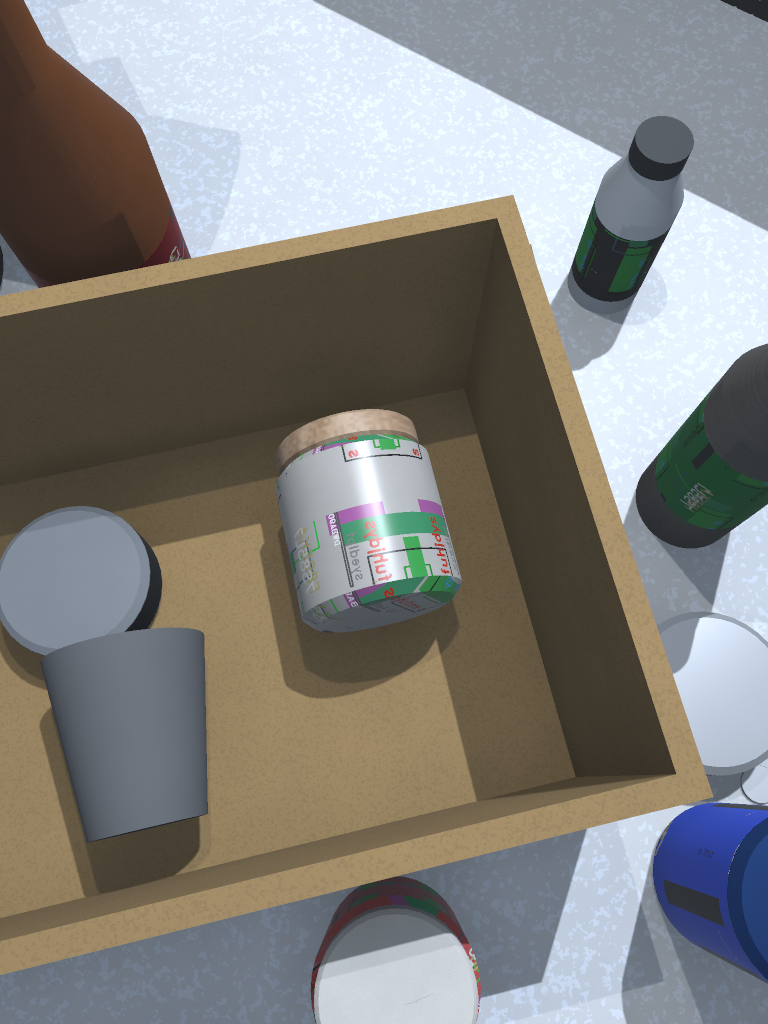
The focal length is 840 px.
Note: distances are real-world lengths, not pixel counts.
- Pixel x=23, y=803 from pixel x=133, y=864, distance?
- 6.9 centimetres
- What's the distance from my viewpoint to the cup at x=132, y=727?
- 39.2 centimetres
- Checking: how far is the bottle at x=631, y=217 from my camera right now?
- 45.8 centimetres
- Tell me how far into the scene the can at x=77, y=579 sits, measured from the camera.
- 45.5 centimetres
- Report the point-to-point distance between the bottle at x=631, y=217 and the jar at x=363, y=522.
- 22.6 centimetres
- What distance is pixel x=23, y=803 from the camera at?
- 45.3 centimetres
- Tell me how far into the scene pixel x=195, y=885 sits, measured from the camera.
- 32.3 centimetres
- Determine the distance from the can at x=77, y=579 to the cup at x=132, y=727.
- 10.2 centimetres
